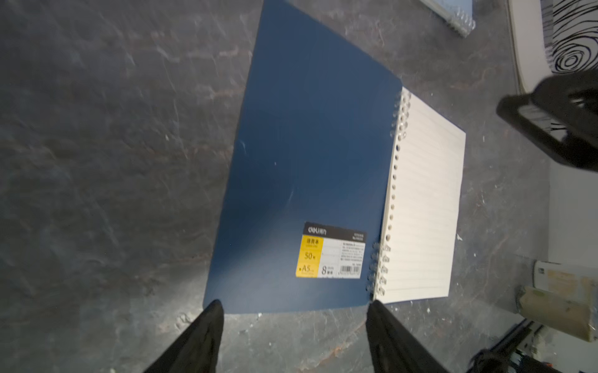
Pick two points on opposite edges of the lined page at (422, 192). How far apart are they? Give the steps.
True size ~ 20.8 cm
Endpoints: (410, 299), (433, 110)
Size in the image = sqrt((433 - 410)**2 + (299 - 110)**2) = 190 px
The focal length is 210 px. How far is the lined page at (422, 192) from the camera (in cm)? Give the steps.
Depth = focal length * true size / size in the image = 210 * 20.8 / 190 = 23.0 cm
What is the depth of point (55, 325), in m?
0.10
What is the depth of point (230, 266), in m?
0.14
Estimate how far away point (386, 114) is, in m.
0.21
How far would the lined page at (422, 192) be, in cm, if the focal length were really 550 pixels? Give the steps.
Depth = focal length * true size / size in the image = 550 * 20.8 / 190 = 60.2 cm
